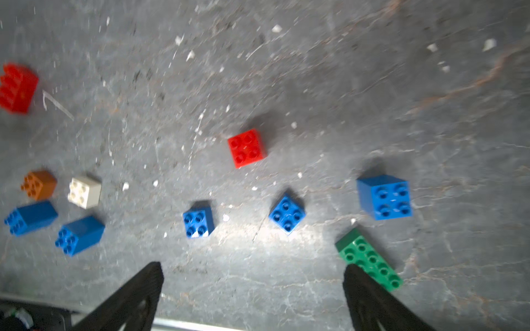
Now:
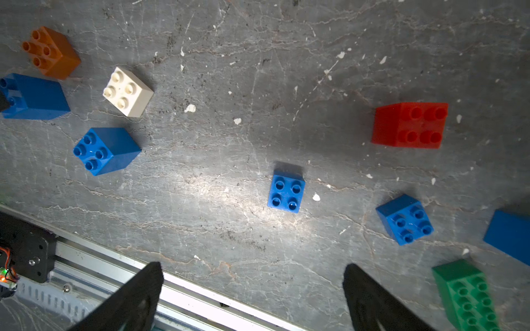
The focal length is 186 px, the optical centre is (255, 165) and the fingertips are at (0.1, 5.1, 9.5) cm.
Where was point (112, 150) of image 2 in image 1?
[78, 235]
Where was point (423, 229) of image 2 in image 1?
[294, 216]
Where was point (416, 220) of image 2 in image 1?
[288, 211]
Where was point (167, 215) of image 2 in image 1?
[134, 268]
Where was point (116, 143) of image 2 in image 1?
[82, 228]
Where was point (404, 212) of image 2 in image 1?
[279, 208]
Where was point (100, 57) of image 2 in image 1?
[67, 175]
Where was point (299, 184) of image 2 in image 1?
[200, 214]
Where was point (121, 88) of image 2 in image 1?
[77, 191]
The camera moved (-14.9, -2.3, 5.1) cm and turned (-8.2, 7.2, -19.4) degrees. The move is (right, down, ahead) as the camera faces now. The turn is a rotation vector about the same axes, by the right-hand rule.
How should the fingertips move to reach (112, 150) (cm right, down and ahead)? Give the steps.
In image 1: (78, 235)
Lens distortion: small
Corrected for the turn = (78, 235) rotated by (8.2, -7.2, 19.4) degrees = (21, 141)
Shift in x = 21 - 112 = -91 px
Pixels from centre = 21 - 255 = -234 px
Depth = (focal length * move right - pixels from centre * move ahead) / shift = (186 * (-14.9) - (-234) * 5.1) / (-91) = (-2771.4 - (-1193.4)) / (-91) = -1578 / (-91) = 17.3 cm
Right of the camera = (x - centre x) * depth / focal length = (112 - 255) * 17.3 / 186 = -13.3 cm
Down from the camera = (y - centre y) * depth / focal length = (150 - 165) * 17.3 / 186 = -1.4 cm
From the fingertips = (right, down, depth) - fingertips = (-13.3, -1.4, 17.3) - (0.1, 5.1, 9.5) = (-13.4, -6.5, 7.8) cm
Between the fingers? no
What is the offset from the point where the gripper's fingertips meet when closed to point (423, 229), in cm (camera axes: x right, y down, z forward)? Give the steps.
In image 1: (294, 216)
Lens distortion: small
Corrected for the turn = (294, 216) rotated by (8.2, -7.2, 19.4) degrees = (256, 194)
Shift in x = 256 - 423 = -167 px
Pixels from centre = 256 - 255 = 1 px
Depth = (focal length * move right - pixels from centre * move ahead) / shift = (186 * (-14.9) - 1 * 5.1) / (-167) = (-2771.4 - 5.1) / (-167) = -2776.5 / (-167) = 16.6 cm
Right of the camera ≈ 15.1 cm
Down from the camera ≈ 5.3 cm
From the fingertips = (right, down, depth) - fingertips = (15.1, 5.3, 16.6) - (0.1, 5.1, 9.5) = (15.0, 0.2, 7.1) cm
Between the fingers? no
